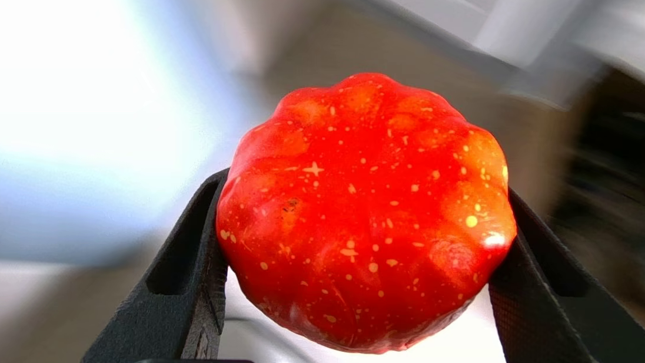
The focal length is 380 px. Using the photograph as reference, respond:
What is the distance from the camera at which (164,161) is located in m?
0.914

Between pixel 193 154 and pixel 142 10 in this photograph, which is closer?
pixel 142 10

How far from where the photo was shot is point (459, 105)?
116.7 centimetres

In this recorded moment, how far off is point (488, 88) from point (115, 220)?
3.610ft

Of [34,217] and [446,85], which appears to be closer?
[34,217]

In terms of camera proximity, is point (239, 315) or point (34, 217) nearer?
point (34, 217)

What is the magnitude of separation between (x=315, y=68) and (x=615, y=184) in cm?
94.1

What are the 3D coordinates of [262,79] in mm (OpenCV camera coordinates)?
(-192, -326, 1233)

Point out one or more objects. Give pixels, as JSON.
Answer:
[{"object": "orange-red ribbed fruit", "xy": [365, 212]}]

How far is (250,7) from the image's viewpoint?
3.190 feet

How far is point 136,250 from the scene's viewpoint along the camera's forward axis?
1054 millimetres

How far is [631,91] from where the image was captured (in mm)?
976

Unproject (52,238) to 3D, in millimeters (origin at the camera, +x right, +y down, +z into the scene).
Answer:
(-547, 116, 763)

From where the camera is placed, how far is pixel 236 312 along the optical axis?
1.004 metres

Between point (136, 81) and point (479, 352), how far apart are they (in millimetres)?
1020

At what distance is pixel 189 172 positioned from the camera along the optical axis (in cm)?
103.2

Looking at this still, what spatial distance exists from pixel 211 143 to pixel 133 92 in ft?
1.094

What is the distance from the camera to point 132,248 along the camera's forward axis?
3.372 ft
